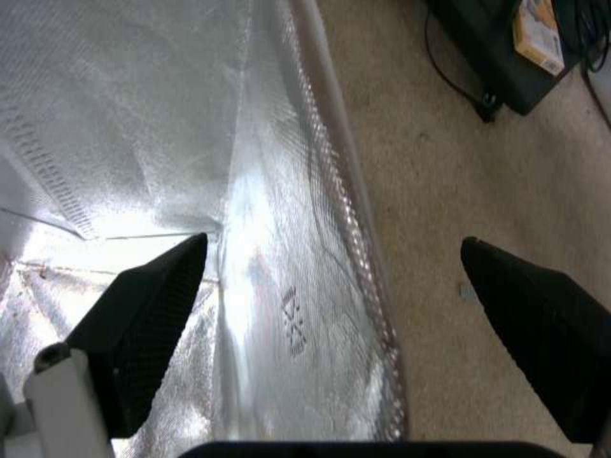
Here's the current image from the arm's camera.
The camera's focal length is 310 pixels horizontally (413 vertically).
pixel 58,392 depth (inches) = 2.1
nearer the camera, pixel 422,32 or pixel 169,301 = pixel 169,301
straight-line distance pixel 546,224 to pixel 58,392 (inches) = 26.7
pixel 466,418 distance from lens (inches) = 14.9
